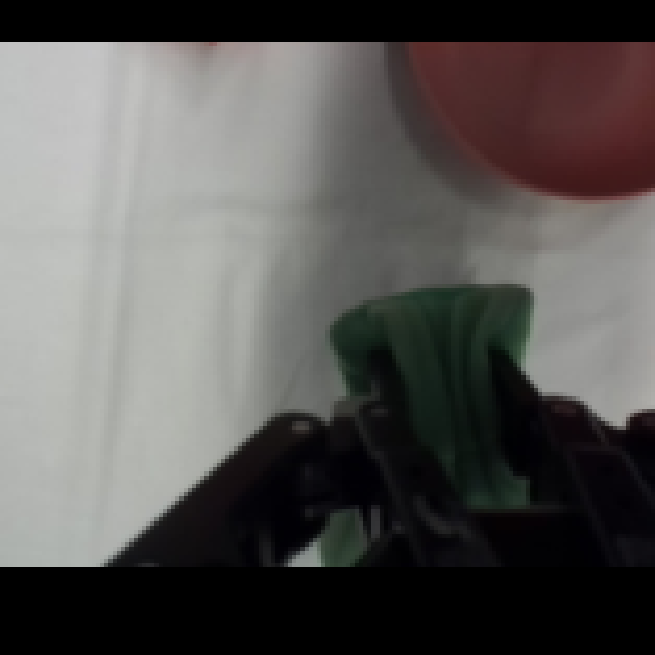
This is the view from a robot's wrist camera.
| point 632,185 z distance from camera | 22 centimetres |
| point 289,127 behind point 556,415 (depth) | 16 centimetres |
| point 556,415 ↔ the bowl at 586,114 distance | 22 centimetres |
